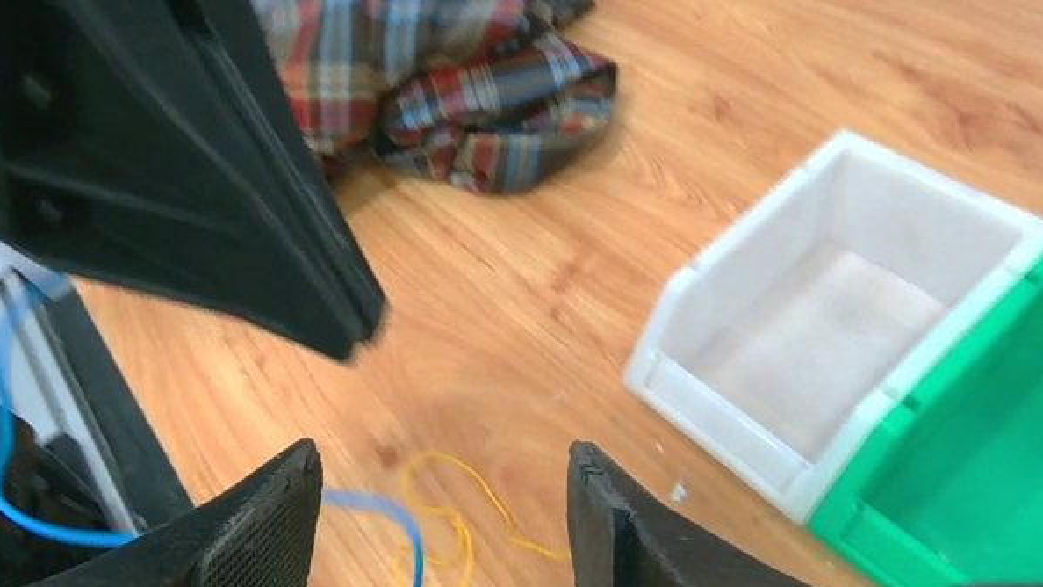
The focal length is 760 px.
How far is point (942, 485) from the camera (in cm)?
37.7
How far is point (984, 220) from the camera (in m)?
0.373
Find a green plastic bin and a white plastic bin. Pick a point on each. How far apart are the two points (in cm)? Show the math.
Green plastic bin: pixel (1038, 471), depth ≈ 37.1 cm
White plastic bin: pixel (826, 299), depth ≈ 45.0 cm
Offset across the image ≈ 11.5 cm
Depth offset = 45.0 - 37.1 = 7.9 cm
Total distance = √(offset across the image² + depth offset²) = √(11.5² + 7.9²) = 14.0 cm
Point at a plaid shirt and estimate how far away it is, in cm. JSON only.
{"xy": [438, 79], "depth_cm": 55.0}
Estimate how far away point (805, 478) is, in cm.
35.4
